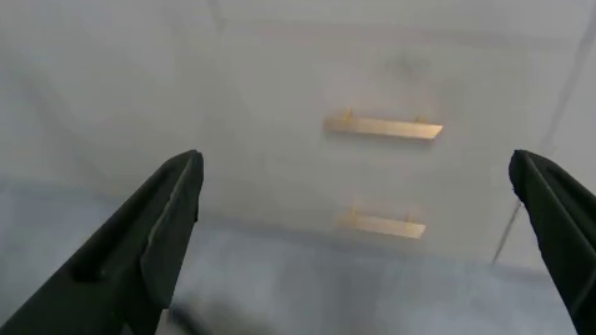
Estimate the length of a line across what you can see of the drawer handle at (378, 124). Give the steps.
Physical span ≈ 14.5 cm
Opposite edges: (326, 119), (438, 131)
Span in the image = sqrt((438 - 326)^2 + (131 - 119)^2) = 113 px
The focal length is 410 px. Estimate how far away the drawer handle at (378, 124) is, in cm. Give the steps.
Distance from the camera = focal length * physical span / span in the image = 410 * 14.5 / 113 = 52.6 cm
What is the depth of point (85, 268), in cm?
8.6
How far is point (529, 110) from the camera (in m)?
0.459
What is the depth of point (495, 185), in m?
0.558
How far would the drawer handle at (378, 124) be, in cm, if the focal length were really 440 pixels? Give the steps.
Distance from the camera = focal length * physical span / span in the image = 440 * 14.5 / 113 = 56.5 cm
